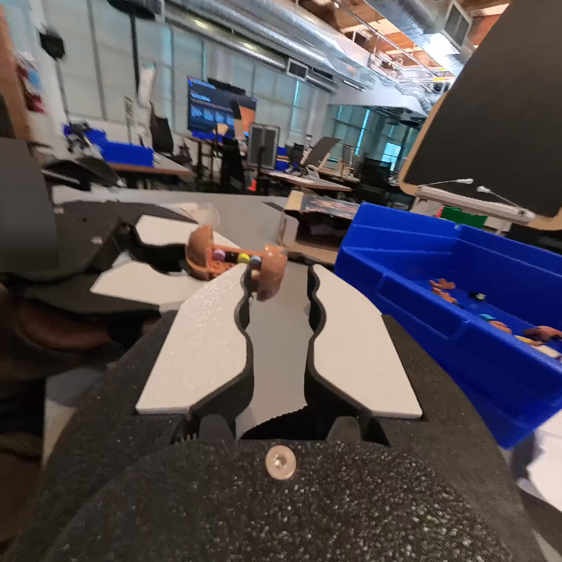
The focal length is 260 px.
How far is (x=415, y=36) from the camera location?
3.539m

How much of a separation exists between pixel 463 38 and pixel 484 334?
5.263 metres

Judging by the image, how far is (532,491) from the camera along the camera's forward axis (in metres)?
0.167

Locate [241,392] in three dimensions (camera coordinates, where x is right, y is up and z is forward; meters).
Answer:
(-0.011, -0.032, 0.072)

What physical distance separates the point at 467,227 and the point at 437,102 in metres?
0.351

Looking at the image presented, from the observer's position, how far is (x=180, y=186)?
180.44 inches

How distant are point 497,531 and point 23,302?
247 mm

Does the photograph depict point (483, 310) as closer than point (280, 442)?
No

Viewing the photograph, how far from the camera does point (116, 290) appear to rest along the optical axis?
0.149 metres

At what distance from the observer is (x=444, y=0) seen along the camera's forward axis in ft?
10.349

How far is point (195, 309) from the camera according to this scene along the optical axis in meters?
0.094

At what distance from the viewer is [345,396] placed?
6.6 centimetres

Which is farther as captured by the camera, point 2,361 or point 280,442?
point 2,361

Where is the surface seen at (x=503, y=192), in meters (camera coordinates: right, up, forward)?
(0.420, 0.166, 0.486)

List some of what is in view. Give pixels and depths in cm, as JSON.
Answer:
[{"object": "blue bin", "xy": [421, 309], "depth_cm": 22.1}, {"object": "stand", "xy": [504, 117], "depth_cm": 49.9}, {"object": "cardboard box", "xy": [309, 233], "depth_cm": 67.1}]

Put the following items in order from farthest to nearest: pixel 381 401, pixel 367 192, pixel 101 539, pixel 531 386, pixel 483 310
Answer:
1. pixel 367 192
2. pixel 483 310
3. pixel 531 386
4. pixel 381 401
5. pixel 101 539

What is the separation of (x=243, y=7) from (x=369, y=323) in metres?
6.191

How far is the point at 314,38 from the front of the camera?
4.921 m
